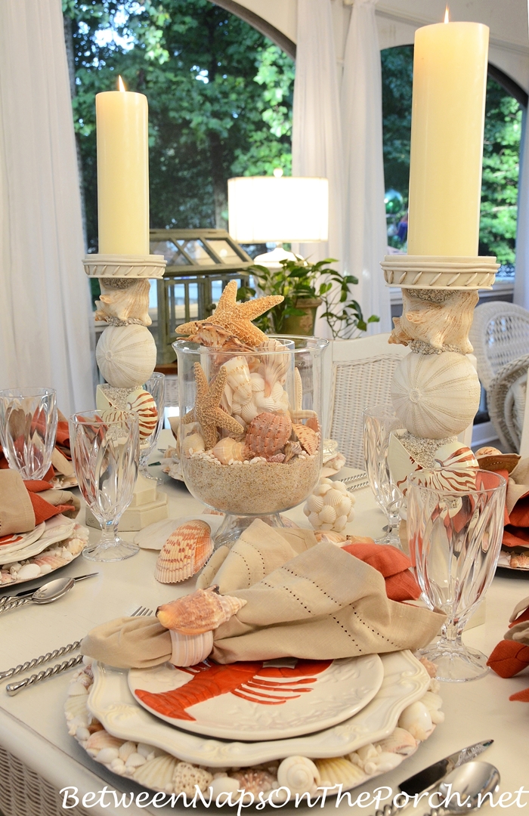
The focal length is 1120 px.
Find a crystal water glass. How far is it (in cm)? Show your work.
Pixel: (456, 554)
Edge pixels: (454, 681), (456, 470)
Apparent span = sqrt((456 - 454)**2 + (681 - 470)**2) = 211 px
Actual span ~ 18.8 cm
Distance = focal length * actual span / apparent span = 1120 * 18.8 / 211 = 99.8 cm
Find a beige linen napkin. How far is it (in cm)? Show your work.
Pixel: (282, 608)
Edge pixels: (85, 638), (443, 615)
Apparent span = sqrt((443 - 85)**2 + (638 - 615)**2) = 359 px
Actual span ~ 31.2 cm
Distance = focal length * actual span / apparent span = 1120 * 31.2 / 359 = 97.3 cm
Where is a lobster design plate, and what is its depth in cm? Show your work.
Pixel: (258, 696)
Edge pixels: (135, 699), (378, 689)
Apparent span = sqrt((378 - 135)**2 + (699 - 689)**2) = 243 px
Actual span ~ 19.9 cm
Distance = focal length * actual span / apparent span = 1120 * 19.9 / 243 = 91.7 cm
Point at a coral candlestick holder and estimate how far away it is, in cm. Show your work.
Pixel: (129, 357)
Edge pixels: (119, 257), (141, 527)
Apparent span = sqrt((141 - 119)**2 + (527 - 257)**2) = 271 px
Actual span ~ 35.1 cm
Distance = focal length * actual span / apparent span = 1120 * 35.1 / 271 = 145.1 cm
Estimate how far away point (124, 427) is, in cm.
127.5
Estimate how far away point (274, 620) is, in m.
0.974
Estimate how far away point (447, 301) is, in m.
1.152
